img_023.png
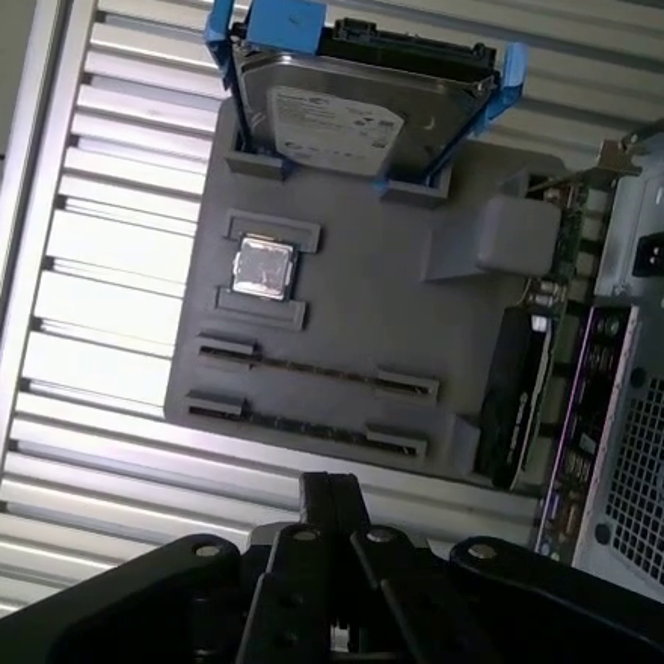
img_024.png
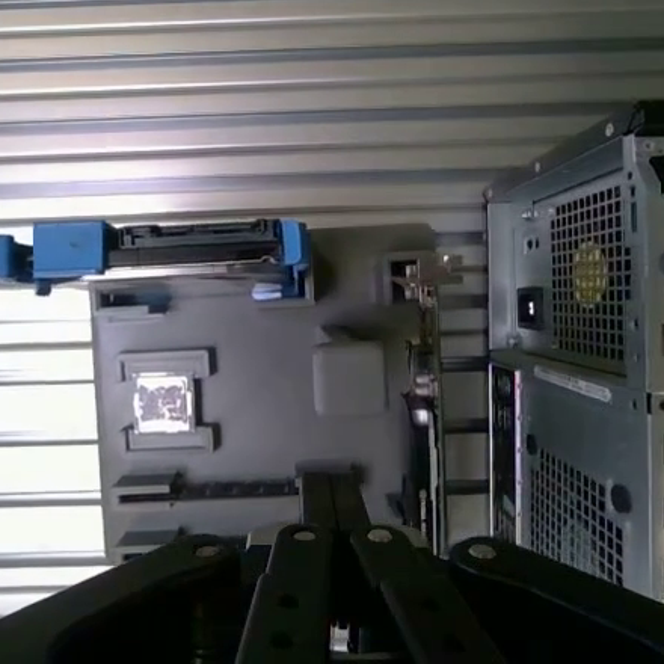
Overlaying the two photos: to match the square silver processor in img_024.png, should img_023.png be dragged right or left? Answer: left
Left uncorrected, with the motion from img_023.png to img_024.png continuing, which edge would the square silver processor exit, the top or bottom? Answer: bottom
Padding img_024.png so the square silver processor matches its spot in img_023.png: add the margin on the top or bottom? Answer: bottom
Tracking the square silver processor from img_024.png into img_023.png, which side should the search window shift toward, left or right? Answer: right
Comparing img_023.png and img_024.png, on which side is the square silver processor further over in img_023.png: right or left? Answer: right
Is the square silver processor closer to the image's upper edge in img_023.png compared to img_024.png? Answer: yes
